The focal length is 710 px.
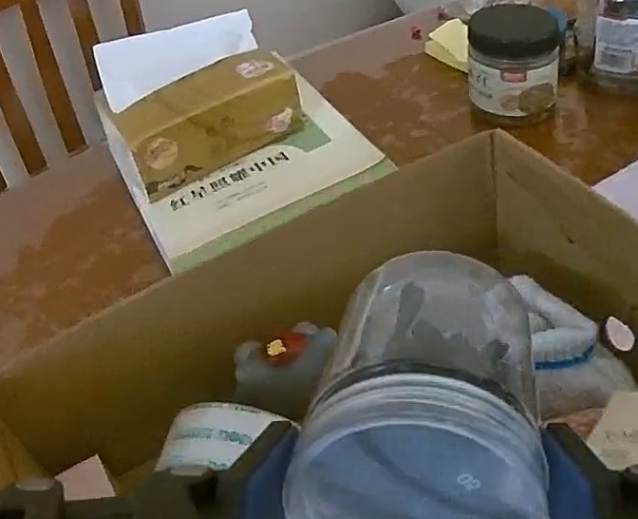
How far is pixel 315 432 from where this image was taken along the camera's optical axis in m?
0.130

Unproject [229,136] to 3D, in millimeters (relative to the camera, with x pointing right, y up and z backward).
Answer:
(-64, 86, -495)

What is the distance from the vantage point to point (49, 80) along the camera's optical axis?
1.129 meters

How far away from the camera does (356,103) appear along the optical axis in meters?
0.588

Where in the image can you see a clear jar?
(423, 391)

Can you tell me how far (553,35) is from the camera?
48.6 cm

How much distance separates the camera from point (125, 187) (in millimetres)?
553

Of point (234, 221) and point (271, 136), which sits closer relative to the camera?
point (234, 221)

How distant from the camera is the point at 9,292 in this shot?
0.488 m

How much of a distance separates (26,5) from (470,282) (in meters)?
1.098

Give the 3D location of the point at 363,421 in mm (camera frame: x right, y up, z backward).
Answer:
(8, -29, -125)

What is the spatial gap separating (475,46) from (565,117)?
0.096 meters

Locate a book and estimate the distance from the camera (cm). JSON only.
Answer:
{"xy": [277, 192], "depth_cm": 48.2}

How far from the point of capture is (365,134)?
552 mm

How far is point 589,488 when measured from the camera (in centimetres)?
10.4

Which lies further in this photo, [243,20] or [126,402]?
[243,20]

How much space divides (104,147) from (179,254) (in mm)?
200

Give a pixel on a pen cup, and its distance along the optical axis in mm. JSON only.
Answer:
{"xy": [629, 20], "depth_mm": 493}

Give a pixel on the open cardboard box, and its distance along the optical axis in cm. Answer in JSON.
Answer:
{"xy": [238, 316], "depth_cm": 33.8}

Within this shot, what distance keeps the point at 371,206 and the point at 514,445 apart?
0.736ft

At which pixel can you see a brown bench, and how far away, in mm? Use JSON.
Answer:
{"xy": [2, 257], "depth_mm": 520}

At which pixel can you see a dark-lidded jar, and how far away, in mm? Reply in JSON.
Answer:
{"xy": [514, 64], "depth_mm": 493}
